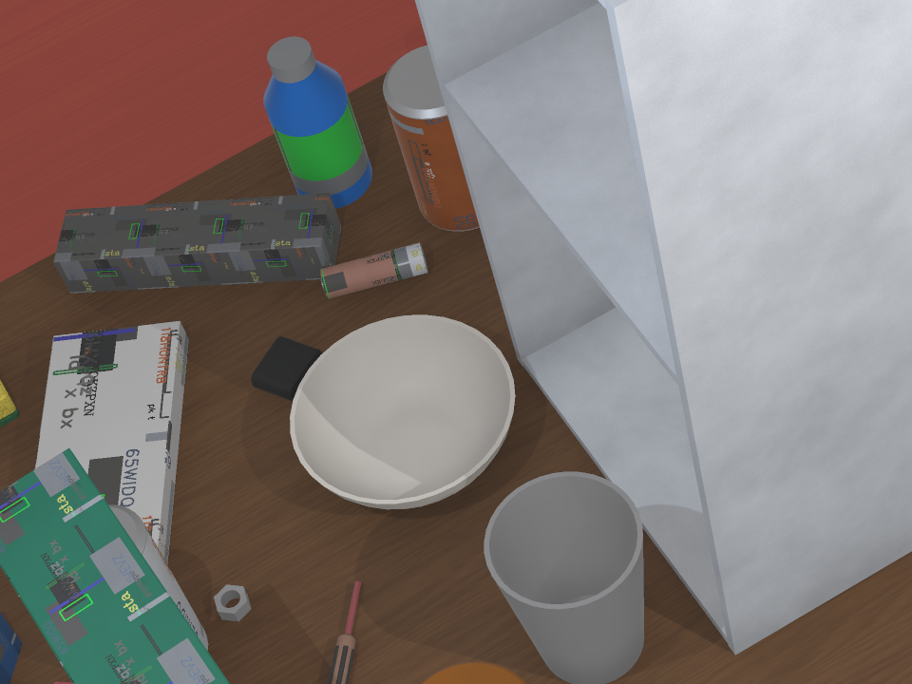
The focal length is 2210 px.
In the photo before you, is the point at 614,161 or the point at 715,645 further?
the point at 715,645

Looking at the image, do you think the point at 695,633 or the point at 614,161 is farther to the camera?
the point at 695,633

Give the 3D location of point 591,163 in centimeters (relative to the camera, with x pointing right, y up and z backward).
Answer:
(7.1, 9.4, -116.5)

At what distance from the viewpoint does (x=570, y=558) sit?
1.287 metres

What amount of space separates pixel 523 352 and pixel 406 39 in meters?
0.546

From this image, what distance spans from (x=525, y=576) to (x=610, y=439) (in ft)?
0.451

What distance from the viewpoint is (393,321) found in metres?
1.413

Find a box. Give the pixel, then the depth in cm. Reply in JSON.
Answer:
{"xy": [121, 415], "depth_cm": 143.9}

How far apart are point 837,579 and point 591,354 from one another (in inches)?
9.18

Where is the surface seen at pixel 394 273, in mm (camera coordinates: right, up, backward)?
(-41, 46, -1477)

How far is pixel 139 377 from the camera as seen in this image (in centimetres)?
145.5

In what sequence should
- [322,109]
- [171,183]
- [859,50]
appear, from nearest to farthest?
[859,50]
[322,109]
[171,183]

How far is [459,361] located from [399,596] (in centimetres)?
16.3

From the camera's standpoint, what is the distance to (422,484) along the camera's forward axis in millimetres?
1382

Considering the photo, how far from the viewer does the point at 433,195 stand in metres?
1.477

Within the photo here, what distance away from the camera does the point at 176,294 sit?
1522mm

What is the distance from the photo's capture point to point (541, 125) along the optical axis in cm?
118.8

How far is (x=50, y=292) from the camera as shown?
1.546 m

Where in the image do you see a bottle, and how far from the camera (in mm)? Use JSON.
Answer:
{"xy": [314, 124], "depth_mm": 1476}
